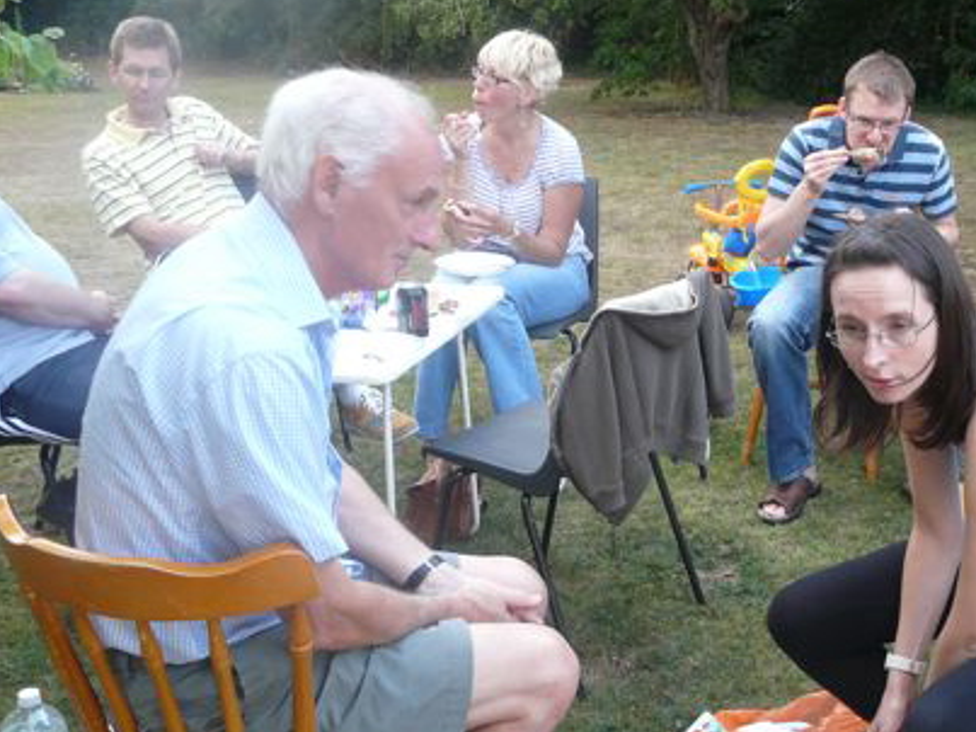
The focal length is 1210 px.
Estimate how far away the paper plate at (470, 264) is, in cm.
371.3
